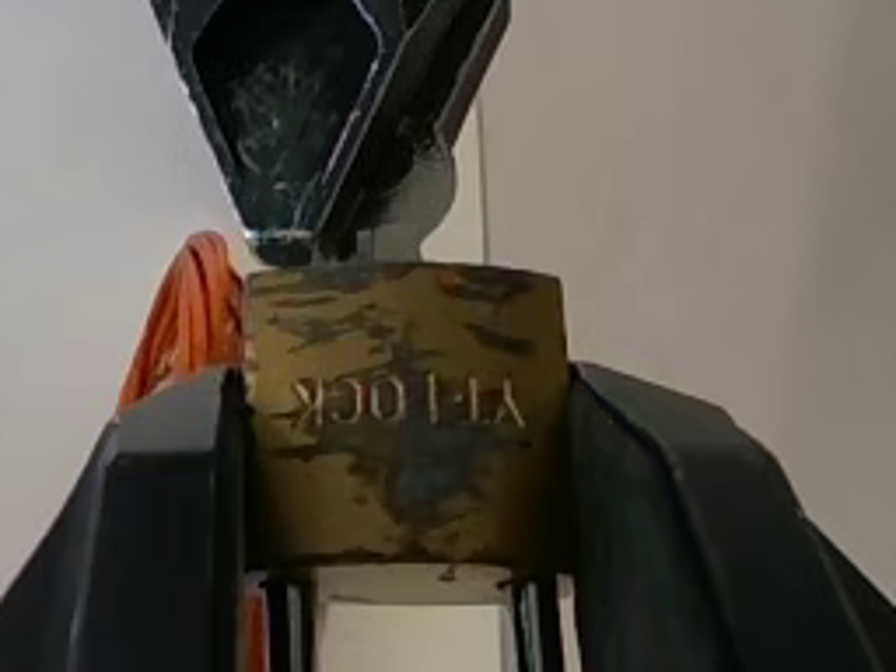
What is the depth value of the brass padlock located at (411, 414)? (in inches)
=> 3.7
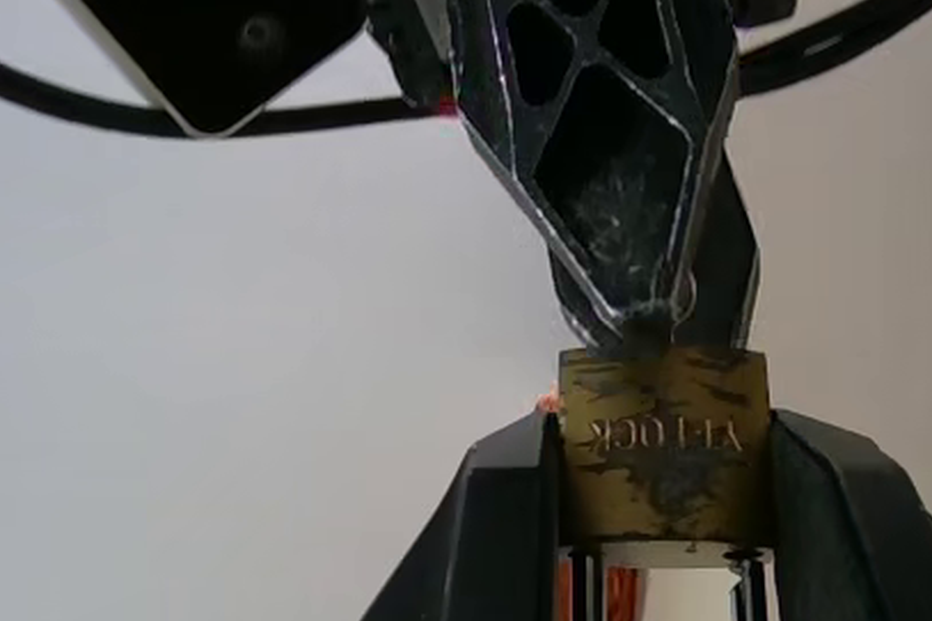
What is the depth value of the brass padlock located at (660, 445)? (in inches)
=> 3.6
